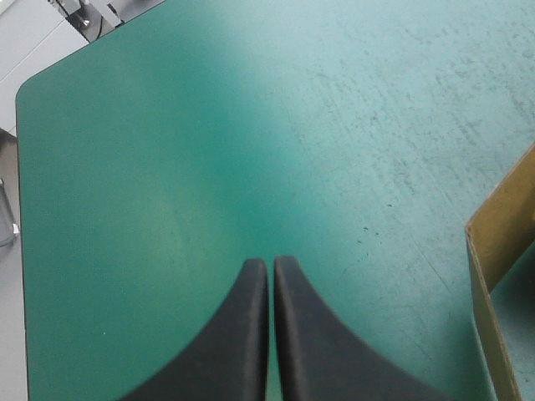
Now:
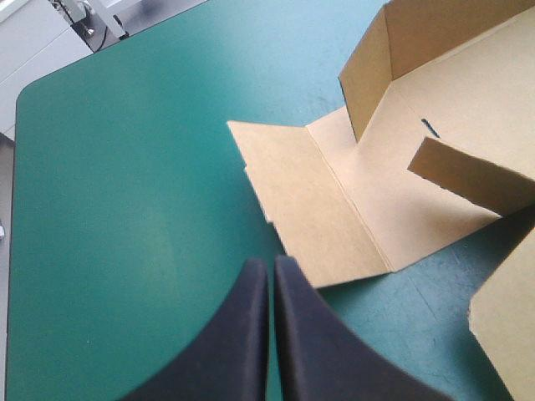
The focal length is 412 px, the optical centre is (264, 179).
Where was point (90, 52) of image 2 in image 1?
[86, 43]
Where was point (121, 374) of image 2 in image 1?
[138, 364]
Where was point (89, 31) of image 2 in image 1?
[85, 22]
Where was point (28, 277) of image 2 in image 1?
[40, 274]
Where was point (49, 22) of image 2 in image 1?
[43, 15]
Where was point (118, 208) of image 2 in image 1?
[123, 200]
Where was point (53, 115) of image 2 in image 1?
[52, 110]
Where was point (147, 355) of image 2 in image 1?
[162, 343]
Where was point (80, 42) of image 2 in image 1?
[76, 34]
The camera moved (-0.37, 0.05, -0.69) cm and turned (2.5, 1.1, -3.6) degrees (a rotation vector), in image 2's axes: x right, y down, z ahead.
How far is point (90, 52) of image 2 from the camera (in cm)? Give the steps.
Match in image 1: (86, 43)
Lens distortion: small
With the camera's turn undone = (86, 43) rotated by (-2.5, -1.1, 3.6) degrees = (87, 51)
Disparity in x = 87 - 90 = -3 px, too small to triangulate
Depth ≈ 133.4 cm
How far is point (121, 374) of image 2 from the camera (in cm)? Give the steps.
Match in image 1: (138, 364)
Lens distortion: small
With the camera's turn undone = (138, 364) rotated by (-2.5, -1.1, 3.6) degrees = (114, 378)
Disparity in x = 114 - 121 = -7 px, too small to triangulate
Depth ≈ 37.2 cm
